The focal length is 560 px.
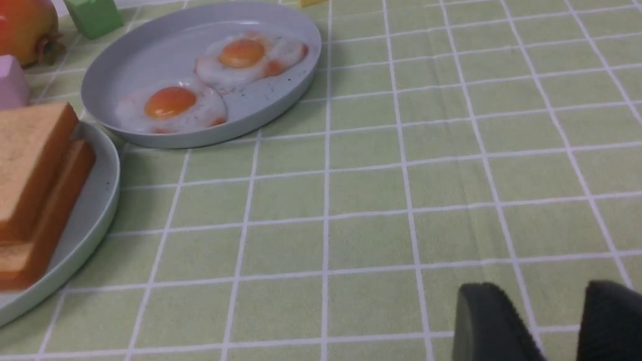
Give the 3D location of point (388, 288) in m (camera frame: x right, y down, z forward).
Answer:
(0.034, 0.054, 0.281)

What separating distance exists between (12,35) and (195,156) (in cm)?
21.5

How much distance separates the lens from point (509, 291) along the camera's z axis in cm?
27.1

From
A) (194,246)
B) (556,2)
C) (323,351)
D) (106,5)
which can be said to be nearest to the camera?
(323,351)

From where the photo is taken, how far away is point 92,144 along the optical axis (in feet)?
1.269

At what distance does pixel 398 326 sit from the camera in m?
0.265

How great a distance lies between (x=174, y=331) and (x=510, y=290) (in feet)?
0.545

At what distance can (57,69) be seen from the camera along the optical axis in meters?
0.497

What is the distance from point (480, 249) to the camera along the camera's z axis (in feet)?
0.953

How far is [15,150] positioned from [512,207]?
0.959 ft

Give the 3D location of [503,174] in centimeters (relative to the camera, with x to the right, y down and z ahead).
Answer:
(10.6, -0.3, 32.7)

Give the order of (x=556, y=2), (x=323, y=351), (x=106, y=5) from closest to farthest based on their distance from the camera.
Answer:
(x=323, y=351) < (x=556, y=2) < (x=106, y=5)

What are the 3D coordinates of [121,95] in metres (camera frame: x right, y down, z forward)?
(-0.156, -0.067, 0.441)

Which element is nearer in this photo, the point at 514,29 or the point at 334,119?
the point at 334,119

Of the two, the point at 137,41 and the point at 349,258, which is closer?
the point at 349,258

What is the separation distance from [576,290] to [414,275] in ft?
0.247

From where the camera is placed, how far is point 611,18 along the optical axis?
432 mm

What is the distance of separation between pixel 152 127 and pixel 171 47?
11.9 cm

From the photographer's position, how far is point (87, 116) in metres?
0.433

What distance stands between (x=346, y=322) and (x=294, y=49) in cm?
24.8

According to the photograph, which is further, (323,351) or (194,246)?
(194,246)

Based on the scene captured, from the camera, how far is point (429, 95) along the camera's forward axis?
15.49 inches

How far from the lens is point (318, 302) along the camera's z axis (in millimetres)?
281
